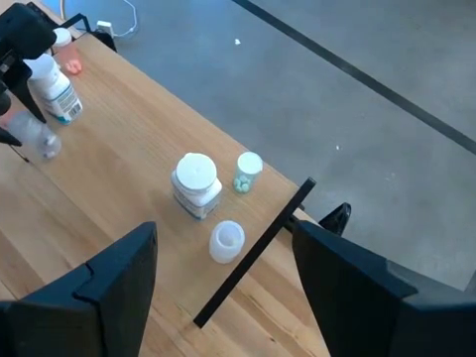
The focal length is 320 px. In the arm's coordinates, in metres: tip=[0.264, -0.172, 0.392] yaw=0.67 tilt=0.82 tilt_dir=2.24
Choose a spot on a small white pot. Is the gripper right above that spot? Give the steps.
Small white pot: at (225, 241)
Spot straight below the gripper: (211, 301)
Offset right in the image ≈ 0.014 m
Offset up in the image ≈ 0.051 m
Image right, in the arm's axes = (cos(yaw), sin(yaw)) = (cos(0.67), sin(0.67)) = (0.784, 0.621)
Image up, in the arm's axes = (-sin(yaw), cos(yaw)) = (-0.621, 0.784)
Move = offset right · image right + offset up · image up = 0.014 · (0.784, 0.621) + 0.051 · (-0.621, 0.784) = (-0.021, 0.049) m
Goal = tip + move = (0.264, -0.172) + (-0.021, 0.049) = (0.243, -0.123) m
Distance to move = √((-0.021)² + 0.049²) = 0.053 m
Lined up (within 0.02 m)? 0.053 ≥ 0.02, so no
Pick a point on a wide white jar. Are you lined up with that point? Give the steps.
Wide white jar: at (195, 183)
Spot straight below the gripper: (211, 301)
Offset right in the image ≈ -0.015 m
Offset up in the image ≈ 0.100 m
Image right, in the arm's axes = (cos(yaw), sin(yaw)) = (cos(0.67), sin(0.67)) = (0.784, 0.621)
Image up, in the arm's axes = (-sin(yaw), cos(yaw)) = (-0.621, 0.784)
Move = offset right · image right + offset up · image up = -0.015 · (0.784, 0.621) + 0.100 · (-0.621, 0.784) = (-0.074, 0.069) m
Goal = tip + move = (0.264, -0.172) + (-0.074, 0.069) = (0.190, -0.103) m
Distance to move = √((-0.074)² + 0.069²) = 0.101 m
Lined up (within 0.02 m)? 0.101 ≥ 0.02, so no
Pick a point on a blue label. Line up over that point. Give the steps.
Blue label: at (59, 94)
Spot straight below the gripper: (211, 301)
Offset right in the image ≈ -0.177 m
Offset up in the image ≈ 0.227 m
Image right, in the arm's axes = (cos(yaw), sin(yaw)) = (cos(0.67), sin(0.67)) = (0.784, 0.621)
Image up, in the arm's axes = (-sin(yaw), cos(yaw)) = (-0.621, 0.784)
Move = offset right · image right + offset up · image up = -0.177 · (0.784, 0.621) + 0.227 · (-0.621, 0.784) = (-0.280, 0.068) m
Goal = tip + move = (0.264, -0.172) + (-0.280, 0.068) = (-0.016, -0.104) m
Distance to move = √((-0.280)² + 0.068²) = 0.288 m
Lined up before moving (within 0.02 m)? 0.288 ≥ 0.02, so no
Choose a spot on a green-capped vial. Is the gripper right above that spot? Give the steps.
Green-capped vial: at (248, 172)
Spot straight below the gripper: (211, 301)
Offset right in the image ≈ 0.040 m
Offset up in the image ≈ 0.126 m
Image right, in the arm's axes = (cos(yaw), sin(yaw)) = (cos(0.67), sin(0.67)) = (0.784, 0.621)
Image up, in the arm's axes = (-sin(yaw), cos(yaw)) = (-0.621, 0.784)
Move = offset right · image right + offset up · image up = 0.040 · (0.784, 0.621) + 0.126 · (-0.621, 0.784) = (-0.047, 0.124) m
Goal = tip + move = (0.264, -0.172) + (-0.047, 0.124) = (0.217, -0.048) m
Distance to move = √((-0.047)² + 0.124²) = 0.133 m
Lined up (within 0.02 m)? 0.133 ≥ 0.02, so no
